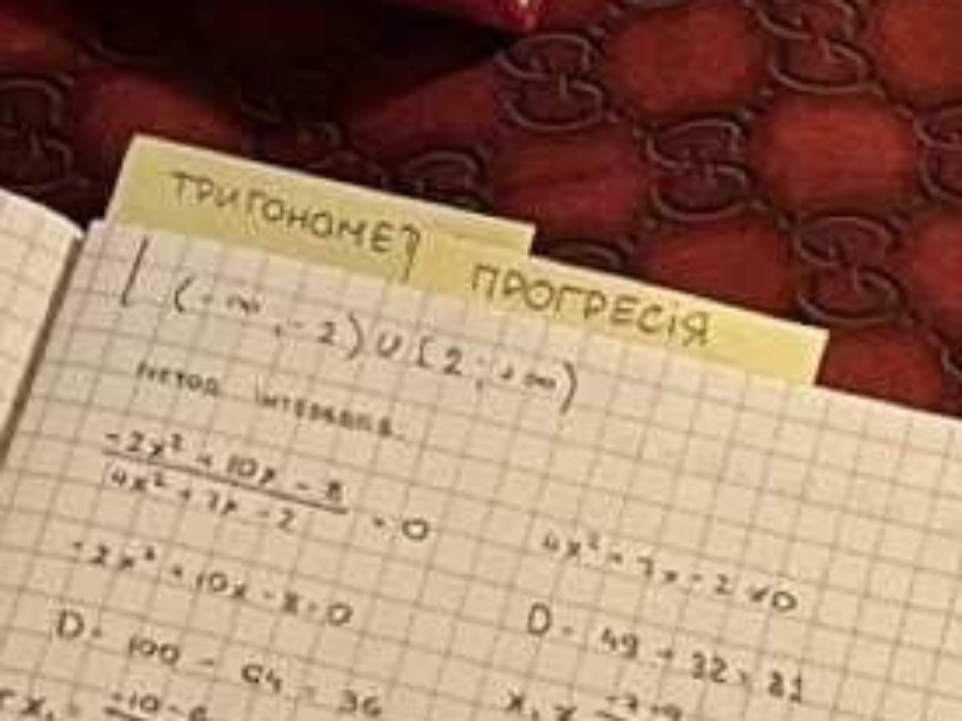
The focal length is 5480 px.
The distance from the camera to the sticky note near (295, 211) comes out to 27.1 in.
Tip to tip, the sticky note near (295, 211) measures about 2.0 in.
